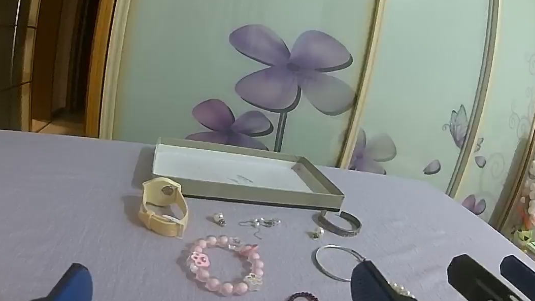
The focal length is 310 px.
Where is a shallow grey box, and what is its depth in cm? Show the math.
Location: (208, 170)
Opposite edges: (153, 163), (337, 188)
Span in pixels = sqrt((337 - 153)^2 + (188 - 163)^2) = 186 px
Physical span: about 31.2 cm
Distance from the camera = focal length * physical span / span in pixels = 310 * 31.2 / 186 = 52.0 cm
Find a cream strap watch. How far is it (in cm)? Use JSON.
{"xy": [161, 191], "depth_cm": 37.2}
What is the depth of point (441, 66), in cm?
103.3
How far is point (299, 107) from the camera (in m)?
0.981
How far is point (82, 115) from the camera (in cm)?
339.6
